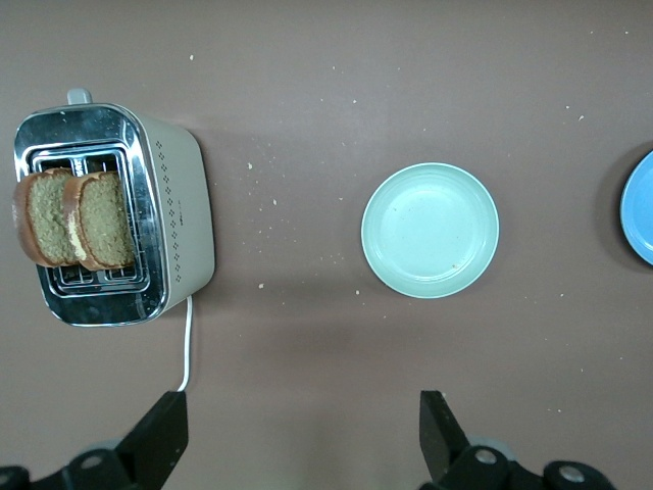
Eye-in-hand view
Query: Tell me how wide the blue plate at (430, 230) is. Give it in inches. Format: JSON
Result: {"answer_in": 7.7}
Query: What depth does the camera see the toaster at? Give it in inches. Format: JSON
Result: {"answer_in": 16.5}
